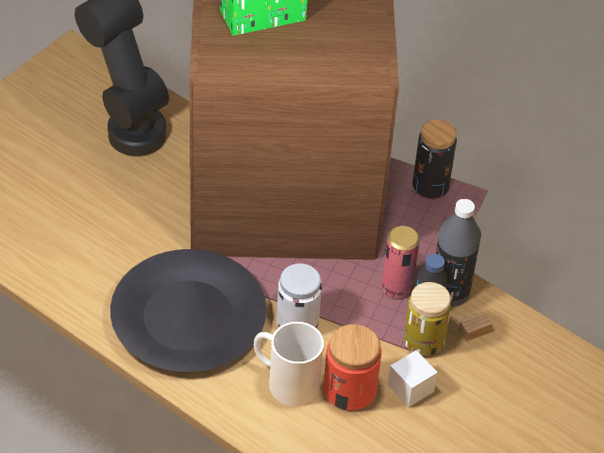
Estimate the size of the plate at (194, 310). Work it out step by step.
Real span ≈ 25.5 cm
Edges: (110, 310), (265, 310)
Span in the image = 265 - 110 = 155 px
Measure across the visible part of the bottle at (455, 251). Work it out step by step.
Real span ≈ 6.6 cm
Edges: (437, 248), (477, 256)
Span in the image = sqrt((477 - 437)^2 + (256 - 248)^2) = 41 px
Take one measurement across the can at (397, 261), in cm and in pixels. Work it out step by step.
Real span ≈ 5.1 cm
Edges: (385, 259), (416, 264)
Span in the image = sqrt((416 - 385)^2 + (264 - 259)^2) = 31 px
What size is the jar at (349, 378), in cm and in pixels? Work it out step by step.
Real span ≈ 13.9 cm
Edges: (346, 408), (357, 325)
Span in the image = sqrt((357 - 346)^2 + (408 - 325)^2) = 84 px
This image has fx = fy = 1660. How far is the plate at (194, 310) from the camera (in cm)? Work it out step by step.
Depth = focal length * real span / span in the image = 1660 * 25.5 / 155 = 273.1 cm
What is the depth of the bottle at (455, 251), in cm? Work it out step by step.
Depth = focal length * real span / span in the image = 1660 * 6.6 / 41 = 267.2 cm
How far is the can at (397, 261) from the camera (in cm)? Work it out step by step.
Depth = focal length * real span / span in the image = 1660 * 5.1 / 31 = 273.1 cm
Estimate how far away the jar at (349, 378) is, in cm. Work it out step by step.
Depth = focal length * real span / span in the image = 1660 * 13.9 / 84 = 274.7 cm
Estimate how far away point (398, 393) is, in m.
2.664
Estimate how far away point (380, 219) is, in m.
2.780
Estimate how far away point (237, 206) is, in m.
2.746
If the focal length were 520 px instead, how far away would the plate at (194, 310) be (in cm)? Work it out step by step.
Depth = focal length * real span / span in the image = 520 * 25.5 / 155 = 85.5 cm
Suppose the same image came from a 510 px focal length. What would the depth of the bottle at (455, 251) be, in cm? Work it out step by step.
Depth = focal length * real span / span in the image = 510 * 6.6 / 41 = 82.1 cm
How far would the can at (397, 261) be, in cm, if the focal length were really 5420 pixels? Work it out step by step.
Depth = focal length * real span / span in the image = 5420 * 5.1 / 31 = 891.7 cm
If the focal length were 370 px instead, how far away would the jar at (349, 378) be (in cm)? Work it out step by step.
Depth = focal length * real span / span in the image = 370 * 13.9 / 84 = 61.2 cm
